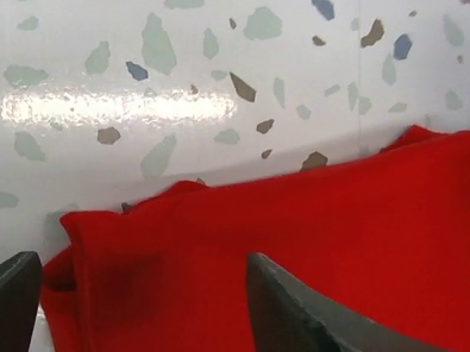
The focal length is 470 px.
Right now, the red cloth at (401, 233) is 15.5 cm from the gripper tips.
